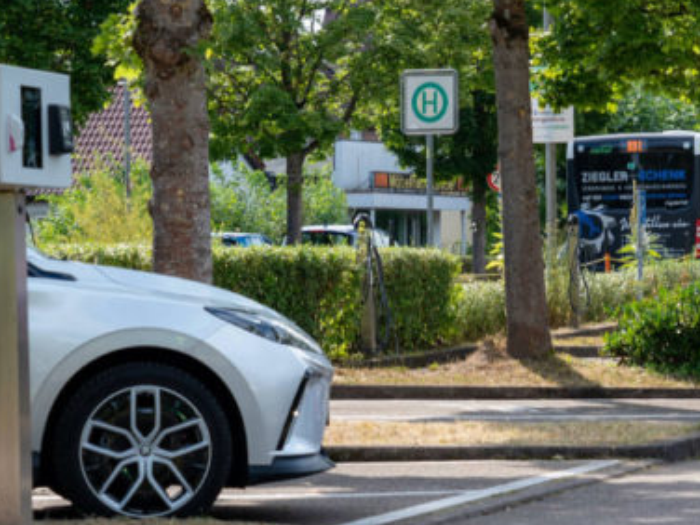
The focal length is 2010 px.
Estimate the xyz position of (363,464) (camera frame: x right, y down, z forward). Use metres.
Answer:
(0.09, 1.31, 12.99)

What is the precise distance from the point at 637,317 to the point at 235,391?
1069cm

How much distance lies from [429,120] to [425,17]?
27070mm

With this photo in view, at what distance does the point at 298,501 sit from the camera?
10798 mm

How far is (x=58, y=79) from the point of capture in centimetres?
849

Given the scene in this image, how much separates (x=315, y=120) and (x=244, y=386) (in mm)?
36110

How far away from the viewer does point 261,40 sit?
45645mm

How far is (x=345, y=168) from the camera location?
71637 mm

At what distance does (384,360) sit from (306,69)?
26549 mm

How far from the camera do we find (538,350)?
1971 centimetres

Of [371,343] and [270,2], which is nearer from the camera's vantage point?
[371,343]

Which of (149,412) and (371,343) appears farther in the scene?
(371,343)

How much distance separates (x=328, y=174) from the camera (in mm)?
66705

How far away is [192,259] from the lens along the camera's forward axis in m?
13.4

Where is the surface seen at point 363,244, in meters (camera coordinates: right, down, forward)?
(0.15, -0.19, 21.46)

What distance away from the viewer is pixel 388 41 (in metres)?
45.6

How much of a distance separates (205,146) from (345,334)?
326 inches

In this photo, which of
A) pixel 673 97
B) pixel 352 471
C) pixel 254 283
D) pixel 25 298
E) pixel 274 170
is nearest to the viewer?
pixel 25 298

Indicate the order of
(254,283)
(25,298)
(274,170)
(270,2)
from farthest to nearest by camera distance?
(274,170)
(270,2)
(254,283)
(25,298)

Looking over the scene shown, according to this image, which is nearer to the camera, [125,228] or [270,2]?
[125,228]

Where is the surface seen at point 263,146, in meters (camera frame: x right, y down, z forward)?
(-1.96, -2.64, 46.10)

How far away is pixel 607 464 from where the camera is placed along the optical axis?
40.7 feet

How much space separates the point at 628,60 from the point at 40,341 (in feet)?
43.7
